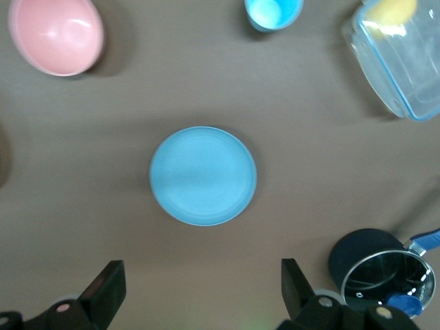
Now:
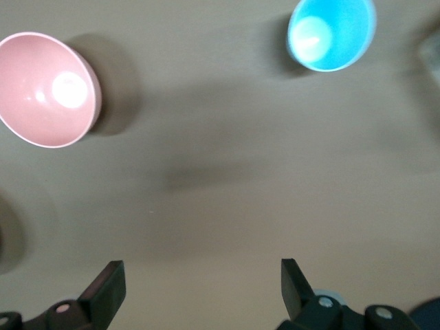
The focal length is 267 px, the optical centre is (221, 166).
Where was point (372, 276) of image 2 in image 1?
[309, 211]
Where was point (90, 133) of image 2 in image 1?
[89, 72]
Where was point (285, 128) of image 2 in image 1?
[245, 81]
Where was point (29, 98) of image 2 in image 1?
[42, 36]
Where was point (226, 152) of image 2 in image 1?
[198, 97]
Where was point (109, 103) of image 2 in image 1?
[108, 49]
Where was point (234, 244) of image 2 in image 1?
[199, 177]
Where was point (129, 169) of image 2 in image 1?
[118, 106]
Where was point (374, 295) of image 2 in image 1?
[309, 229]
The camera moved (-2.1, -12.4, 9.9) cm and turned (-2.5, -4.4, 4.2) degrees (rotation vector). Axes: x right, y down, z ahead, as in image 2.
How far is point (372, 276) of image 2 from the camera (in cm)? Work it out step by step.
Same point in image 1: (309, 211)
Lens distortion: small
Without the rotation = (309, 211) rotated by (2.5, 4.4, -4.2) degrees = (334, 193)
Shift in y = 193 - 276 = -83 px
Pixels from centre = 193 - 166 = 27 px
Depth = (focal length * move down - pixels from centre * move ahead) / shift = (267 * (-12.4) - 27 * 9.9) / (-83) = (-3310.8 - 267.3) / (-83) = -3578.1 / (-83) = 43.1 cm
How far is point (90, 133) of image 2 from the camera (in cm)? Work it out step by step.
Same point in image 1: (89, 72)
Lens distortion: small
Without the rotation = (89, 72) rotated by (2.5, 4.4, -4.2) degrees = (105, 71)
Shift in y = 71 - 133 = -62 px
Pixels from centre = 71 - 166 = -95 px
Depth = (focal length * move down - pixels from centre * move ahead) / shift = (267 * (-12.4) - (-95) * 9.9) / (-62) = (-3310.8 - (-940.5)) / (-62) = -2370.3 / (-62) = 38.2 cm
